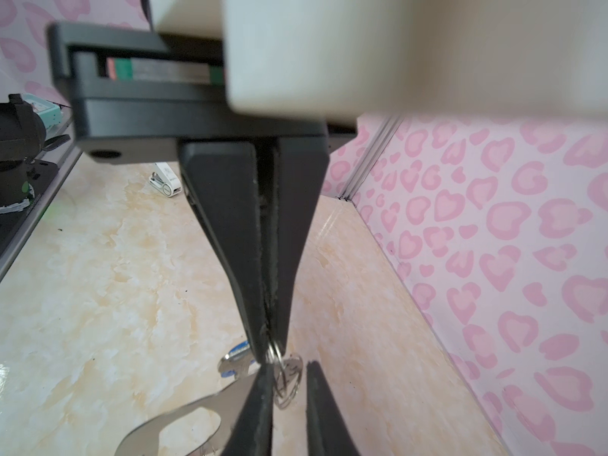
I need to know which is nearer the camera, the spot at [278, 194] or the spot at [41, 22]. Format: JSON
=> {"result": "spot at [278, 194]"}
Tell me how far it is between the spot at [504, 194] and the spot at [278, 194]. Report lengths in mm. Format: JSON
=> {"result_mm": 601}
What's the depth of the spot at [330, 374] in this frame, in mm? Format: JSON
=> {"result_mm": 385}
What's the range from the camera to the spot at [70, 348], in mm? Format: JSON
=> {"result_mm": 262}
